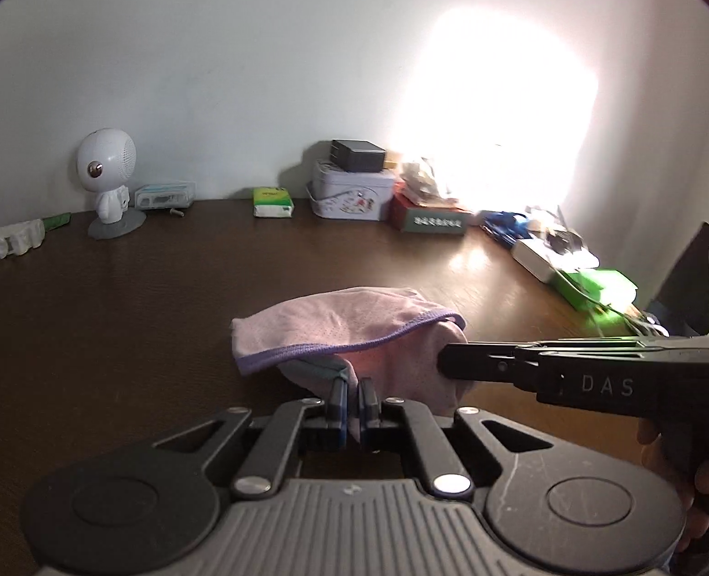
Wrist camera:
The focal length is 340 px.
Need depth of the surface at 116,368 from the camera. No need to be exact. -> Roughly 20 cm.
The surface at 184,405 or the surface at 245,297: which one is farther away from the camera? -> The surface at 245,297.
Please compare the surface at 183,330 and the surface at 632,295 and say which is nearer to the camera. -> The surface at 183,330.
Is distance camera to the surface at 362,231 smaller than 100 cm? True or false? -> True.
